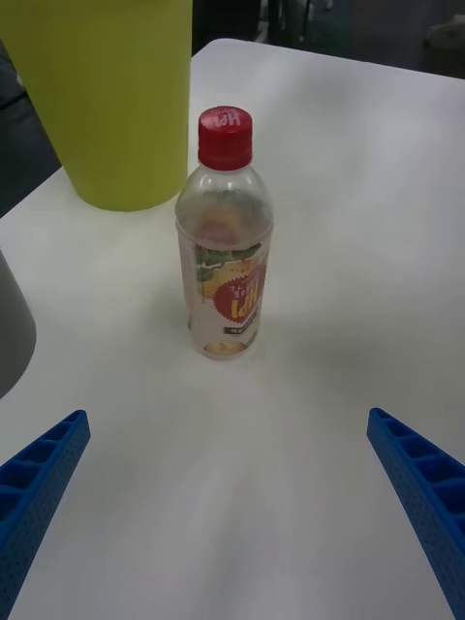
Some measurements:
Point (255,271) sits 27 cm from the camera.
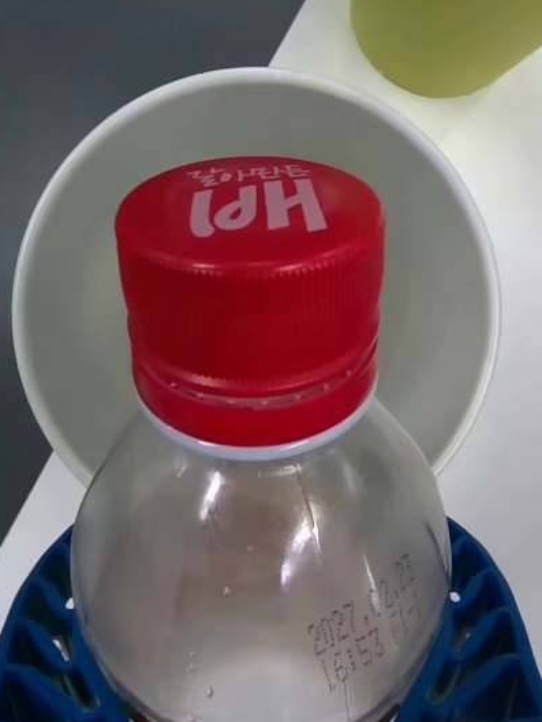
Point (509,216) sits 46 cm from the camera.
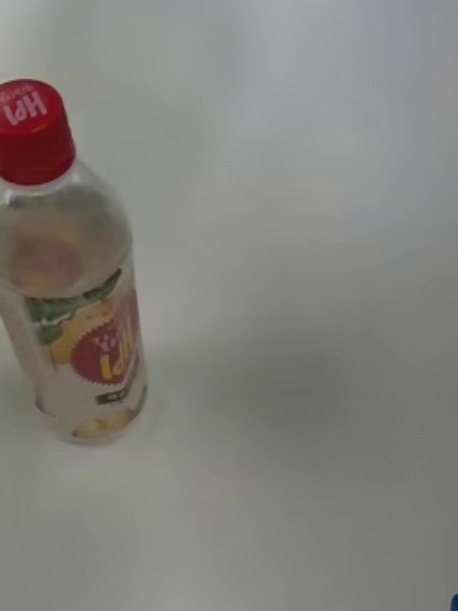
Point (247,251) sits 50 cm from the camera.
